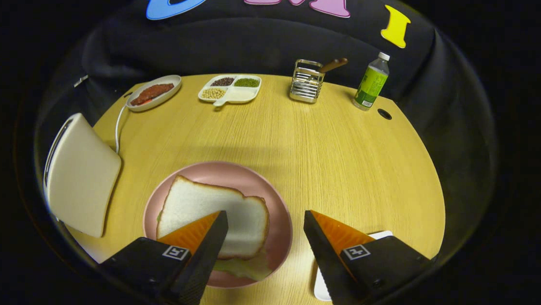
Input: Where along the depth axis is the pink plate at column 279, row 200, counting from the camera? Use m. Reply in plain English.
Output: Its depth is about 0.190 m.
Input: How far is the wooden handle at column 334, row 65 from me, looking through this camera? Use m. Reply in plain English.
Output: Maybe 0.254 m.
